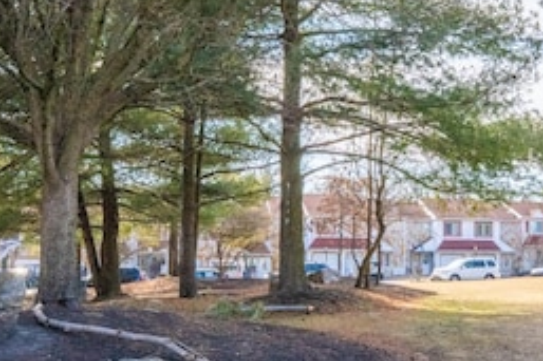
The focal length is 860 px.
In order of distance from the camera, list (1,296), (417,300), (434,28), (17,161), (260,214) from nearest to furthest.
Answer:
(1,296) < (434,28) < (17,161) < (417,300) < (260,214)

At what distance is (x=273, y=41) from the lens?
464 inches

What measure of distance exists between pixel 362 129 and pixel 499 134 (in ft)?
7.43

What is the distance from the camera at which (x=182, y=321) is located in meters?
9.00

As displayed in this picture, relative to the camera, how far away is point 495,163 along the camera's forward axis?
13208 mm

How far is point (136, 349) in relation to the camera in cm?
758

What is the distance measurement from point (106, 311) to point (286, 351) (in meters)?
2.00

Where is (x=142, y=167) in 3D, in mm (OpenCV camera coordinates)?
(-2634, -292, 18765)

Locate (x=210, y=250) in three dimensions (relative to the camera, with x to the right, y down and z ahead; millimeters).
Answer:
(-3284, 3850, 49974)

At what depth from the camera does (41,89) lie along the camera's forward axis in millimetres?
9542

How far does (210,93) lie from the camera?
10.9 m

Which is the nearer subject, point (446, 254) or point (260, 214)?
point (260, 214)

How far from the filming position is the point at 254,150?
1728 cm

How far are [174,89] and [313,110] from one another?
3751 mm

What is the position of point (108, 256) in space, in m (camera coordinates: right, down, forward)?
(-3.39, 1.59, 19.39)

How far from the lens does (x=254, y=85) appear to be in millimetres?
12032

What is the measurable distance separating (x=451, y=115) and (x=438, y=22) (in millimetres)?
1482

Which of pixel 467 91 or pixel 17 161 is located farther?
pixel 17 161

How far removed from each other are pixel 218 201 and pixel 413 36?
10.4 m

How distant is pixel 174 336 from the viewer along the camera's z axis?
26.4 feet

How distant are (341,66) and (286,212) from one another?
3442mm

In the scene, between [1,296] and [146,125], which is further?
[146,125]

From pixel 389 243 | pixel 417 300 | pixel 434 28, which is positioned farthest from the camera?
pixel 389 243
